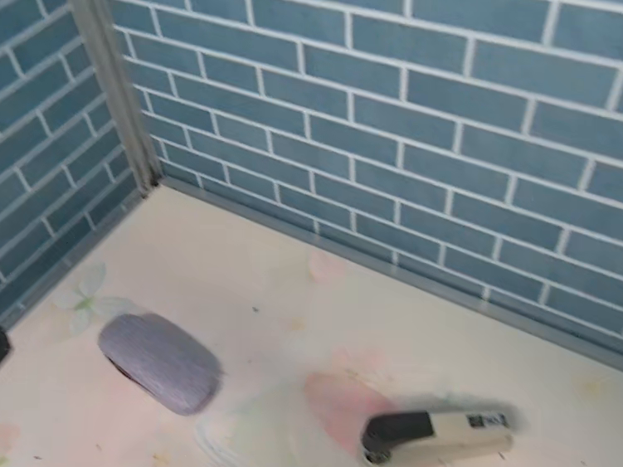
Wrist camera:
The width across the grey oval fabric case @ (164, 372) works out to 8.4 cm.
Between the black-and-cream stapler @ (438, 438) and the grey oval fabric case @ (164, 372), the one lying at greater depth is the grey oval fabric case.
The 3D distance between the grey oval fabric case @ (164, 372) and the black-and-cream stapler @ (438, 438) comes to 30.1 cm.
